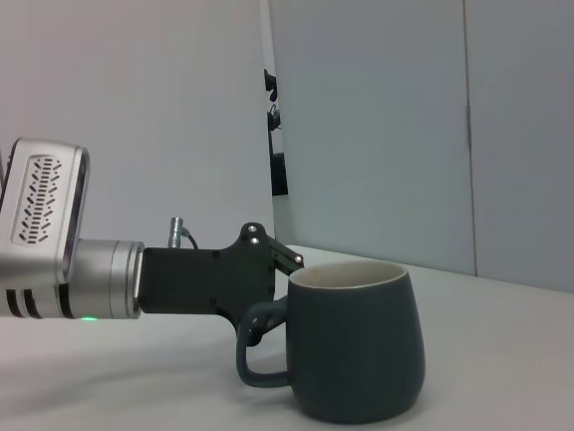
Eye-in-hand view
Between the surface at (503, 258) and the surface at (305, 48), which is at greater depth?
The surface at (305, 48)
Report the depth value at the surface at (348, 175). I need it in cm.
Approximately 86.1 cm
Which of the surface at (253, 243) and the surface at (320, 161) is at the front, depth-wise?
The surface at (253, 243)
